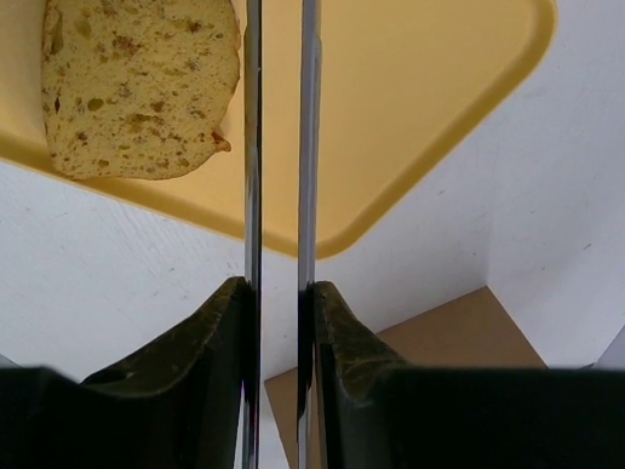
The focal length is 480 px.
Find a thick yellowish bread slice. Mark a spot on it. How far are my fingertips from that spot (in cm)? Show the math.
Where the fingertips would meet: at (281, 291), depth ≈ 14.9 cm
Thick yellowish bread slice: at (142, 63), depth ≈ 19.5 cm
Ahead = object depth - fingertip depth = 19.5 - 14.9 = 4.6 cm
Right of the fingertips ≈ -5.9 cm
Down from the fingertips ≈ -8.8 cm
Distance = √(ahead² + right² + down²) = √(4.6² + (-5.9)² + (-8.8)²) = 11.6 cm
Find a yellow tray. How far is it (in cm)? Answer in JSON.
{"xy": [435, 27], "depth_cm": 25.7}
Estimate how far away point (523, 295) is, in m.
0.550
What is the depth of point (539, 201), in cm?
41.6
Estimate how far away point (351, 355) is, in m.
0.086
